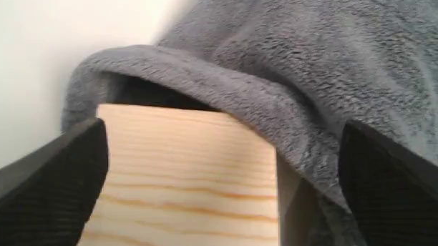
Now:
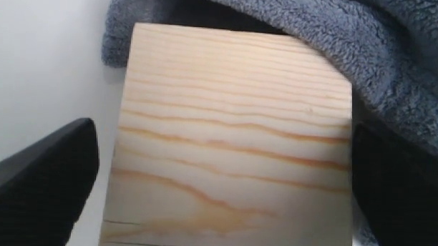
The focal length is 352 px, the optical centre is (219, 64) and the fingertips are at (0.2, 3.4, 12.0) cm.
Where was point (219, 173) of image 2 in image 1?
[172, 231]
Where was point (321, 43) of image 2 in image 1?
[250, 121]
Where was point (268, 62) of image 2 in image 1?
[212, 133]
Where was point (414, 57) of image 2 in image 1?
[320, 125]
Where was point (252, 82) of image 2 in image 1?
[200, 150]
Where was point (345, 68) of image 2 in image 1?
[270, 139]
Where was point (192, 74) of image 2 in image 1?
[148, 146]
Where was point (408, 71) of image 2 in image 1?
[318, 136]
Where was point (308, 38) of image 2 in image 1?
[240, 117]
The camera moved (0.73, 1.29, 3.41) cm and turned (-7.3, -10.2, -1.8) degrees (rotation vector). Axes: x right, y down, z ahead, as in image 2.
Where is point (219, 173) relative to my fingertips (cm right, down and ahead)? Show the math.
In image 1: (172, 231)
Lens distortion: small, but the shift is too small to rely on once the turn is undone
Depth: about 10.8 cm
Right of the camera = (x - centre x) * depth / focal length = (219 - 219) * 10.8 / 352 = 0.0 cm
Down from the camera = (y - centre y) * depth / focal length = (173 - 64) * 10.8 / 352 = 3.3 cm
From the fingertips = (right, down, depth) - fingertips = (0.0, 3.3, 10.8) - (0.2, 3.4, 12.0) = (-0.2, -0.1, -1.2) cm
Between the fingers? yes
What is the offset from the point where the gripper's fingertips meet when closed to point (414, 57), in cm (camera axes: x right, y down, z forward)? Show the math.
In image 1: (320, 125)
Lens distortion: small
Without the rotation = (320, 125) rotated by (7.3, 10.2, 1.8) degrees = (389, 86)
Parallax in y = 86 - 57 = 29 px
Pixels from centre = 86 - 64 = 22 px
Depth = (focal length * move down - pixels from centre * move ahead) / parallax = (352 * 1.29 - 22 * 3.41) / 29 = (454.08 - 75.02) / 29 = 379.06 / 29 = 13.1 cm
Right of the camera: about 7.1 cm
Down from the camera: about -0.2 cm
From the fingertips = (right, down, depth) - fingertips = (7.1, -0.2, 13.1) - (0.2, 3.4, 12.0) = (6.9, -3.6, 1.1) cm
Between the fingers? no
